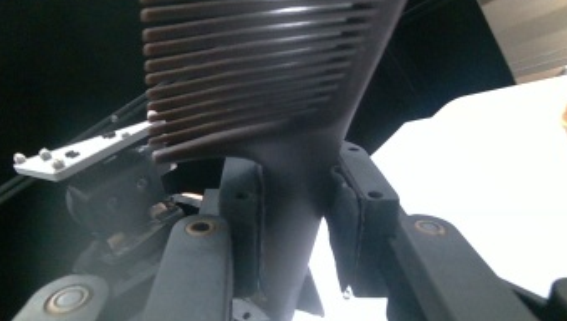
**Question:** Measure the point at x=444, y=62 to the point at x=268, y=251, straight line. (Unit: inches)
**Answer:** 54.6 inches

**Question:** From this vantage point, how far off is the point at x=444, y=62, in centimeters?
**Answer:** 130.7 centimeters

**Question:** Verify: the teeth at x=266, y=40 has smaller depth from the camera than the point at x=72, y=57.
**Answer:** yes

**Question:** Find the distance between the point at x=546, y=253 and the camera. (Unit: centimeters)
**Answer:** 24.3 centimeters

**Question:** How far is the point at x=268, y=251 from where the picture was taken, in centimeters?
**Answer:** 9.7 centimeters

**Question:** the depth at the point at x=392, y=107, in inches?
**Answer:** 58.6 inches

